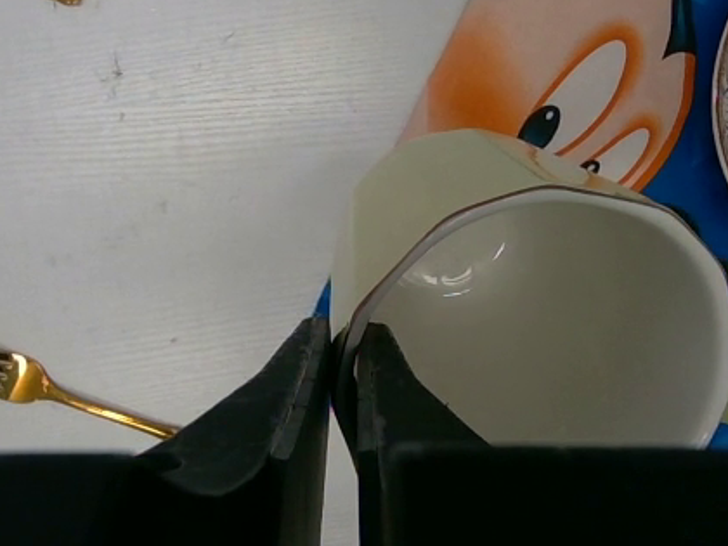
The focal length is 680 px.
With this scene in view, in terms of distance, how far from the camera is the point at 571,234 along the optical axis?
0.587 ft

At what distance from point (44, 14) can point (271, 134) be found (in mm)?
126

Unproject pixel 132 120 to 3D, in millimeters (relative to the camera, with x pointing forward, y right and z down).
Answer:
(349, -120, -79)

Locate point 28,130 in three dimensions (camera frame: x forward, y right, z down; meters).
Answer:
(0.344, -0.171, -0.073)

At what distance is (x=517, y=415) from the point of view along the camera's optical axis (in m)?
0.179

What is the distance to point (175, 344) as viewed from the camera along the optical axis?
1.230ft

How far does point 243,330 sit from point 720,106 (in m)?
0.286

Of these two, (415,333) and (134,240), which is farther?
(134,240)

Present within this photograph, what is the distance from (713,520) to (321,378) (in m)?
0.097

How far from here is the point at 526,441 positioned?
6.75 inches

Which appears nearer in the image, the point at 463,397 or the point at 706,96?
the point at 463,397

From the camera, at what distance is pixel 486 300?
0.678 feet

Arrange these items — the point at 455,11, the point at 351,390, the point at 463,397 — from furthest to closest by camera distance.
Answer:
the point at 455,11
the point at 463,397
the point at 351,390

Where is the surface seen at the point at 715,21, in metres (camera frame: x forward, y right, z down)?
(0.370, 0.197, -0.141)

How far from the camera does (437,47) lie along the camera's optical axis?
359 mm

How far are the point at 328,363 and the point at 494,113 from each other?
0.870 feet

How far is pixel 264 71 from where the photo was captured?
1.153 ft

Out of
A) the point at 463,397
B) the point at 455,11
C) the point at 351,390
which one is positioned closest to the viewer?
the point at 351,390

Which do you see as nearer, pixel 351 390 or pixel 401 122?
pixel 351 390

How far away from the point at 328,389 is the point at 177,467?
0.221 feet

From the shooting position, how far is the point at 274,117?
0.357m

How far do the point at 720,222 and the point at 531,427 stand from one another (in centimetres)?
28.6

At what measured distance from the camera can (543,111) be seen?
370 millimetres
